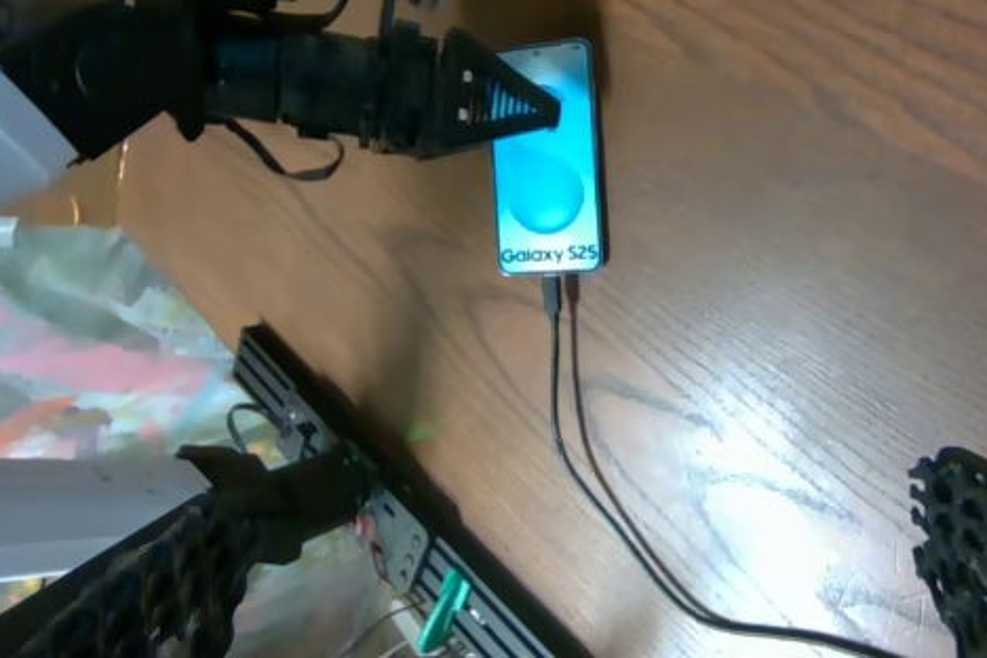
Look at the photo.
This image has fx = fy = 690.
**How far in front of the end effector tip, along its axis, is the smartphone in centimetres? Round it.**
The smartphone lies ahead of the gripper tips, along the gripper axis, by 36 centimetres.

